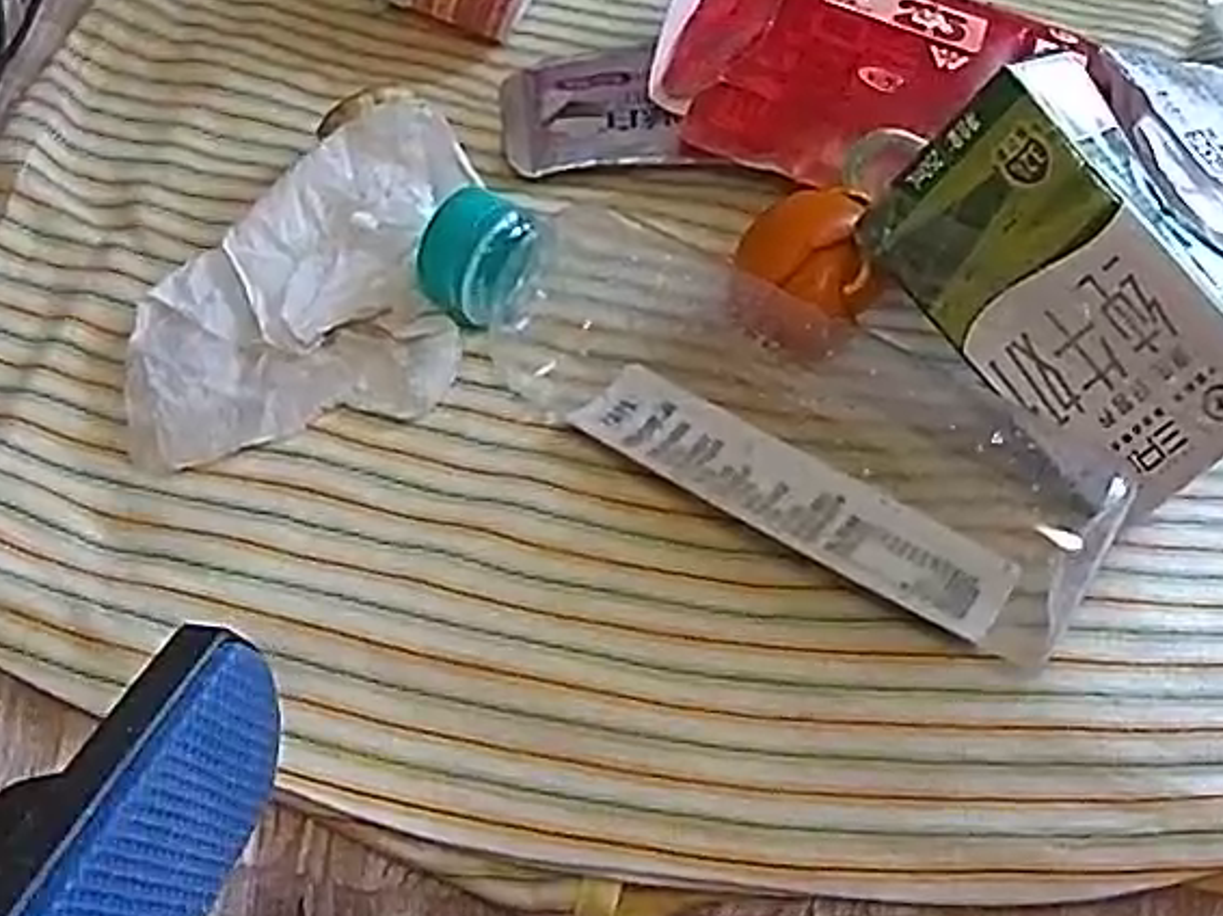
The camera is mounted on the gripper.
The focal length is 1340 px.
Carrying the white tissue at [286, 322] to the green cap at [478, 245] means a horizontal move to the right in the frame.
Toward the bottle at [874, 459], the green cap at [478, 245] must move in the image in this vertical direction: down.
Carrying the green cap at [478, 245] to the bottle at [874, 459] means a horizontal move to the right in the frame.
